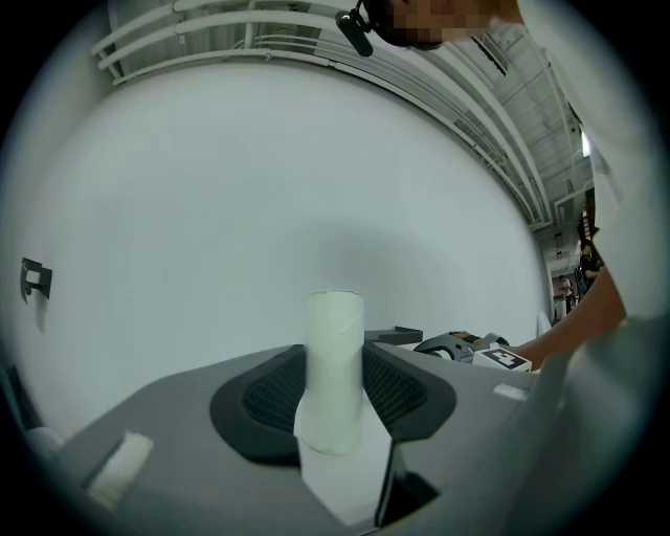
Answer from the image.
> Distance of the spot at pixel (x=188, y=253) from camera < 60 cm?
yes
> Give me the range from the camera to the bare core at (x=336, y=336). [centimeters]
10.6
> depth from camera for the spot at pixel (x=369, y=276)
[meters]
0.354
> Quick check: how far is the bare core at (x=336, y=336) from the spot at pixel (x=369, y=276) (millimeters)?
260
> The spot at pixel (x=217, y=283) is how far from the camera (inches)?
10.1
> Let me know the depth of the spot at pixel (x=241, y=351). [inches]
9.7
